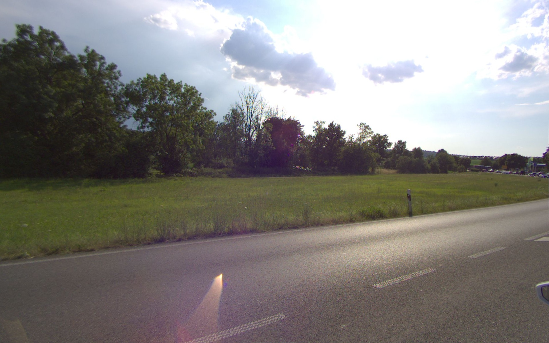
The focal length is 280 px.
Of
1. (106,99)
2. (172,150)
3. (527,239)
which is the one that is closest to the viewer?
(527,239)

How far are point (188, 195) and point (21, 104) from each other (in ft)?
70.5

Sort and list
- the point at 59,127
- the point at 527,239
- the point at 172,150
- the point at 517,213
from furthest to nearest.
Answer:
the point at 172,150
the point at 59,127
the point at 517,213
the point at 527,239

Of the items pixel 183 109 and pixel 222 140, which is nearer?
pixel 183 109

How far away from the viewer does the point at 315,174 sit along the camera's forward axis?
50.4m

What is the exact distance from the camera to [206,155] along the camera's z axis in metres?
54.2

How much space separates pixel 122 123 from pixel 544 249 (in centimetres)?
4552

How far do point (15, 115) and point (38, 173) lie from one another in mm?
7306

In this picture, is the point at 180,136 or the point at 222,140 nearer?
the point at 180,136

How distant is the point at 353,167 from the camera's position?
74435mm

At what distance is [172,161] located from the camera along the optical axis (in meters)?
42.6

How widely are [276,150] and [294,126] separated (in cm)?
679

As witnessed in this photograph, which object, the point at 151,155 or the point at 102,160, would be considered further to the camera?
the point at 151,155

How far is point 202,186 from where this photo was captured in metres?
25.4

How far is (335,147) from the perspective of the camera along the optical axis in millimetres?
72868

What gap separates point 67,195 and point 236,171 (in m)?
30.3

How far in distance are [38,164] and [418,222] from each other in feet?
116

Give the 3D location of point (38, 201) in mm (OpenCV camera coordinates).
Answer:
(-11917, 1362, 14089)

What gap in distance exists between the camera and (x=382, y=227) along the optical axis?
8.24 m

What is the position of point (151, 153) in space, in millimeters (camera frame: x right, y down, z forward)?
(-16193, -2457, 36614)

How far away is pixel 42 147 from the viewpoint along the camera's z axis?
29918 millimetres

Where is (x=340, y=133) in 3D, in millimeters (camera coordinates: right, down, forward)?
(16690, -10245, 74116)

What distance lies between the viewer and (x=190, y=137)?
36.6 metres
